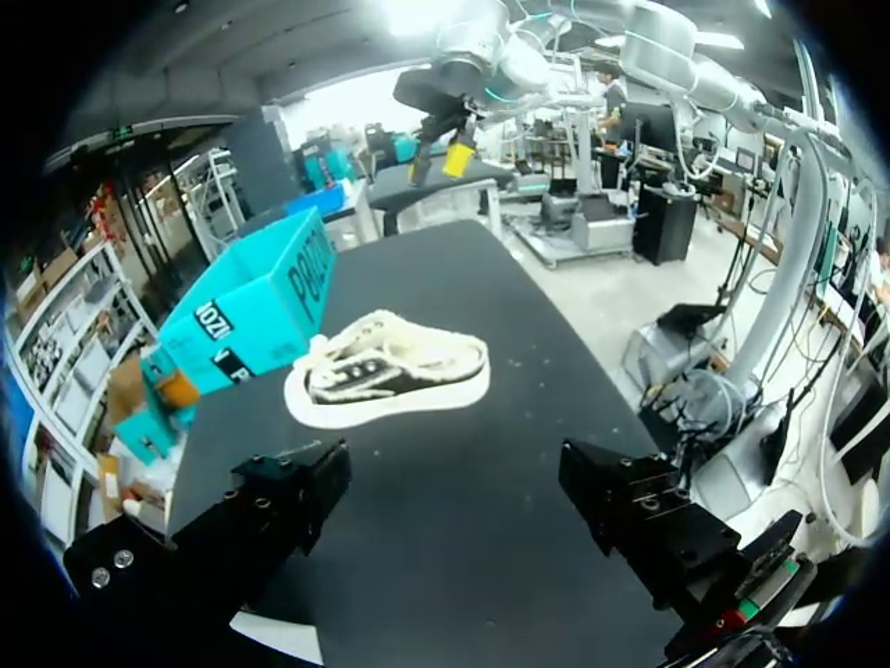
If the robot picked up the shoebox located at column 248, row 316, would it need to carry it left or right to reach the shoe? right
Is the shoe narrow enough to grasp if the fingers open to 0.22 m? yes
